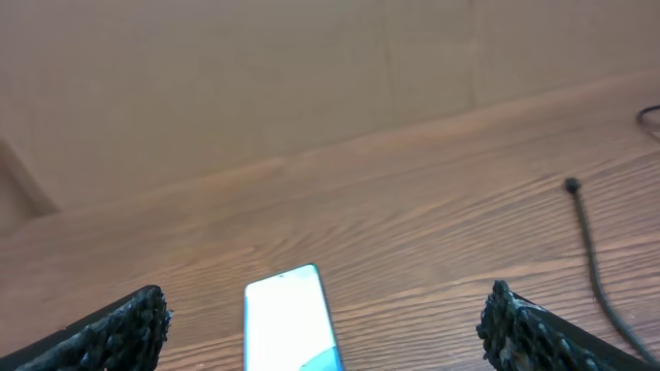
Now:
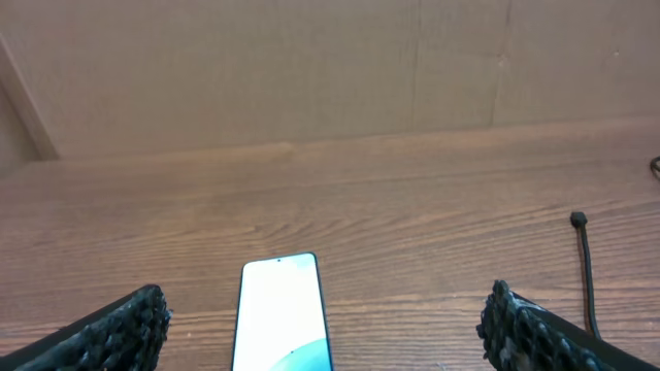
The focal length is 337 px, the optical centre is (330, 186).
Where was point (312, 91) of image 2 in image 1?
[292, 103]
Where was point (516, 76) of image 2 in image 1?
[489, 55]
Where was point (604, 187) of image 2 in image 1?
[594, 148]
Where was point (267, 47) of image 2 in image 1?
[240, 69]
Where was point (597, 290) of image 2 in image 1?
[599, 253]
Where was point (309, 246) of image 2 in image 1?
[310, 257]
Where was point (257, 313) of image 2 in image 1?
[264, 333]
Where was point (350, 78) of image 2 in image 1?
[326, 85]
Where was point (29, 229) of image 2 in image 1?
[35, 286]
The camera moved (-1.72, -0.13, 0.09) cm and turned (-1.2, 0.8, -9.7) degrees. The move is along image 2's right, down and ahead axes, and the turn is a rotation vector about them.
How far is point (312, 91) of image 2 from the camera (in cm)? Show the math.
Match in image 1: (292, 103)
Lens distortion: small
Without the rotation = (292, 103) rotated by (1.2, -0.8, 9.7) degrees = (302, 90)
Shift in x = 302 − 312 = -10 px
Pixels from centre = 302 − 330 = -28 px
Depth = (focal length × move right − pixels from centre × move ahead) / shift = (337 × (-1.72) − (-28) × 0.09) / (-10) = (-579.64 − (-2.52)) / (-10) = -577.12 / (-10) = 57.7 cm
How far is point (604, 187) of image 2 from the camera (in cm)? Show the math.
Match in image 1: (594, 148)
Lens distortion: small
Without the rotation = (594, 148) rotated by (1.2, -0.8, 9.7) degrees = (590, 186)
Shift in x = 590 − 604 = -14 px
Pixels from centre = 590 − 330 = 260 px
Depth = (focal length × move right − pixels from centre × move ahead) / shift = (337 × (-1.72) − 260 × 0.09) / (-14) = (-579.64 − 23.4) / (-14) = -603.04 / (-14) = 43.1 cm
